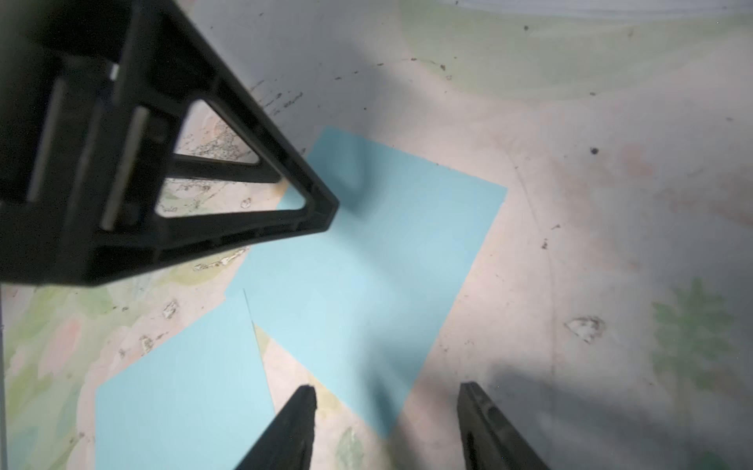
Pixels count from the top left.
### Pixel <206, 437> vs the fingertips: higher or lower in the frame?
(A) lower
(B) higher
A

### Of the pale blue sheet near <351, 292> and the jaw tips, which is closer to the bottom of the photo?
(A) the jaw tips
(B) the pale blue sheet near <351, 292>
A

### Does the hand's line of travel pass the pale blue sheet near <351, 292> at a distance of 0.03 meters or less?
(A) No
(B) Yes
B

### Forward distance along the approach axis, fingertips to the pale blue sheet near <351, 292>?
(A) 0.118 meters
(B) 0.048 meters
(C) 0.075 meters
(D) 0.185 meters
B

